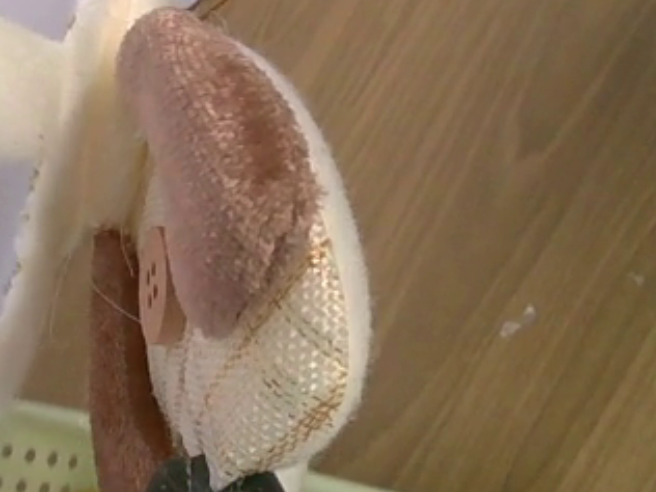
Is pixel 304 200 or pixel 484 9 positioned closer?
pixel 304 200

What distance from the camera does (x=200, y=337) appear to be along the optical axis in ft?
0.284

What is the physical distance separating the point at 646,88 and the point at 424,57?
0.107 metres

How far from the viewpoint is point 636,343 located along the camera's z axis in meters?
0.354

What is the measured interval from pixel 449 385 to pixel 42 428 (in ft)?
0.607

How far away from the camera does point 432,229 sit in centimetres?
40.1

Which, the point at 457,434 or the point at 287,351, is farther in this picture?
the point at 457,434

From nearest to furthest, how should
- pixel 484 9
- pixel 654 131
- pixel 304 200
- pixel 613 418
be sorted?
pixel 304 200, pixel 613 418, pixel 654 131, pixel 484 9

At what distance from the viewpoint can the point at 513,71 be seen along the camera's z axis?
0.412m

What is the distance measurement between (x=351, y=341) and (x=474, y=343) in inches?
12.00

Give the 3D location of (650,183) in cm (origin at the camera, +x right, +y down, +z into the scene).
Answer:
(13.7, -2.7, 37.2)

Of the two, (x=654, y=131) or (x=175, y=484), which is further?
(x=654, y=131)

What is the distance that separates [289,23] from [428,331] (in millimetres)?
201

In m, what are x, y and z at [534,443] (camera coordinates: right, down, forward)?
(0.084, 0.082, 0.355)

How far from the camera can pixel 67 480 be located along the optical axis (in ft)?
1.262

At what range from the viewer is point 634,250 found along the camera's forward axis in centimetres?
36.5

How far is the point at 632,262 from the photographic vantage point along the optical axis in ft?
1.195

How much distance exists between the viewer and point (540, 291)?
1.227 ft

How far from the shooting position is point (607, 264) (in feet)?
1.206

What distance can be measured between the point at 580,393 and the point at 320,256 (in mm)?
302

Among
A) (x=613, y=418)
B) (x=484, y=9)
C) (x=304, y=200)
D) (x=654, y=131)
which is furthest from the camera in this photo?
(x=484, y=9)

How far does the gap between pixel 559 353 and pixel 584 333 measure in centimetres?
1.3

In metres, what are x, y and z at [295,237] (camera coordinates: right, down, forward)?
(-0.003, -0.001, 0.078)
